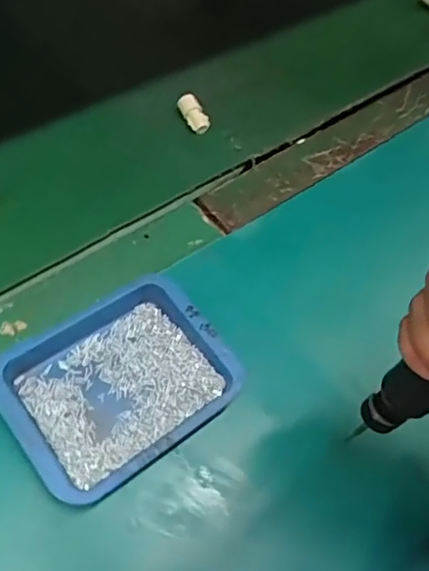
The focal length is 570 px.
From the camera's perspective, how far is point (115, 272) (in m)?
0.491

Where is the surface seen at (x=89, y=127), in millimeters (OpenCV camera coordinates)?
(-126, -159, 575)

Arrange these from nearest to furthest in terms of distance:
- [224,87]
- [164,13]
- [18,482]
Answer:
1. [18,482]
2. [224,87]
3. [164,13]

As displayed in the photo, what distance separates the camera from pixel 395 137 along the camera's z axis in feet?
2.109

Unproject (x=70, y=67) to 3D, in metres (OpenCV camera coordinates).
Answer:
(-0.200, -0.302, 0.786)

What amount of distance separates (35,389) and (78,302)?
0.083 m

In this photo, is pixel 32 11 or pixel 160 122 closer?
pixel 160 122

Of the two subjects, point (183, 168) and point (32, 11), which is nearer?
point (183, 168)

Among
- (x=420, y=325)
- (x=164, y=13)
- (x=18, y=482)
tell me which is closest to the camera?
(x=420, y=325)

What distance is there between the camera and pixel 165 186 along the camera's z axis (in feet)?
2.016

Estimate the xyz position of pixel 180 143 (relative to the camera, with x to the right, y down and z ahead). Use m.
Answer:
(-0.036, -0.149, 0.601)

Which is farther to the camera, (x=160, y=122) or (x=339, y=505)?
(x=160, y=122)

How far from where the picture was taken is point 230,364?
43.6 cm

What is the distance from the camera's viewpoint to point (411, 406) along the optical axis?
1.142ft

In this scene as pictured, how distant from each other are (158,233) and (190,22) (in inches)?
27.42

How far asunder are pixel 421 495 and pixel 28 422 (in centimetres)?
29.2

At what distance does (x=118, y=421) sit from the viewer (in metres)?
0.412

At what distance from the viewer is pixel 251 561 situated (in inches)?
17.12

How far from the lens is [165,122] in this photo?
1.940ft

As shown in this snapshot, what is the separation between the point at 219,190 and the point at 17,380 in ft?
0.837

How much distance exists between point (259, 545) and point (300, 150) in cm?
37.7

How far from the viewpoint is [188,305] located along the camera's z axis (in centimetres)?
44.8

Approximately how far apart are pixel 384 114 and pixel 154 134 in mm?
264
